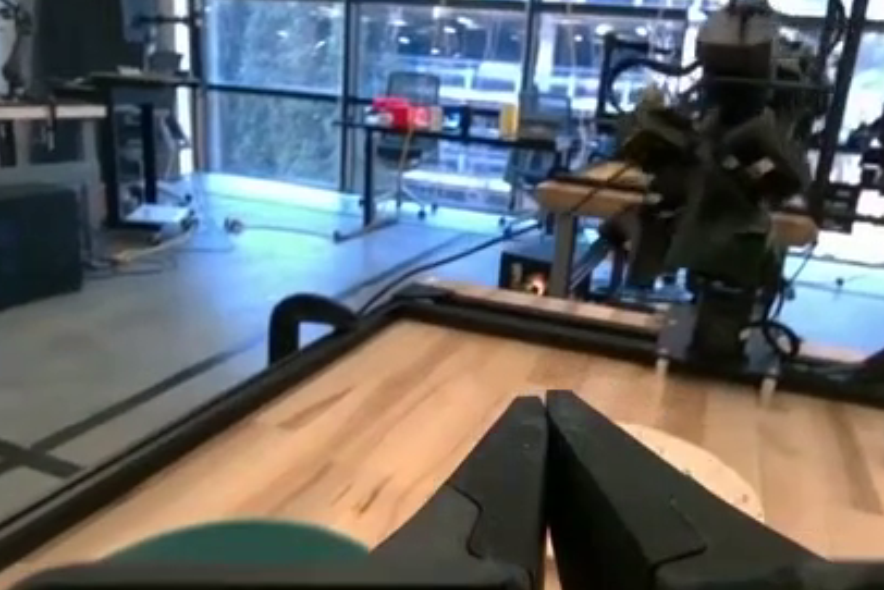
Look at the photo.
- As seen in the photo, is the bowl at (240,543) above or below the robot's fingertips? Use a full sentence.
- In the photo, the bowl at (240,543) is below the robot's fingertips.
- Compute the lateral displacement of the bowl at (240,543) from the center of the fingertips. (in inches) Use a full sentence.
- The off-center distance of the bowl at (240,543) from the gripper centerline is 5 inches left.
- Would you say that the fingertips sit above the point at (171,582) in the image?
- Yes.
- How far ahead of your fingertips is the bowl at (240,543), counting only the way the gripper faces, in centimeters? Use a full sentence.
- Measured along the approach axis, the fingertips are short of the bowl at (240,543) by 17 centimeters.
